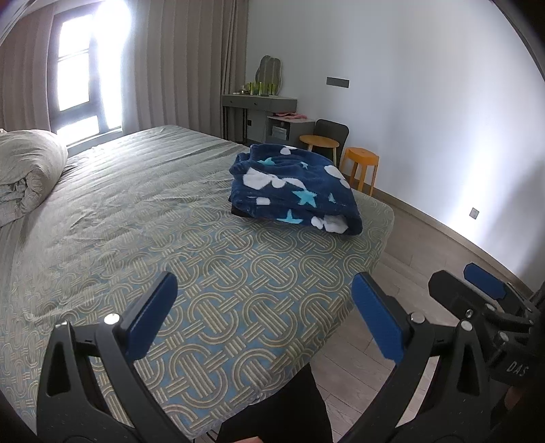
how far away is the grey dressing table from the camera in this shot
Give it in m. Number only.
1.99
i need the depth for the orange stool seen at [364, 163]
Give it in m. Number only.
1.42
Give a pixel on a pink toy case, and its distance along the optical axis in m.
Not in view
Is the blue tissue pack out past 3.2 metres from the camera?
Not found
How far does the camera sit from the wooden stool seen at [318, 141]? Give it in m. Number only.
1.76
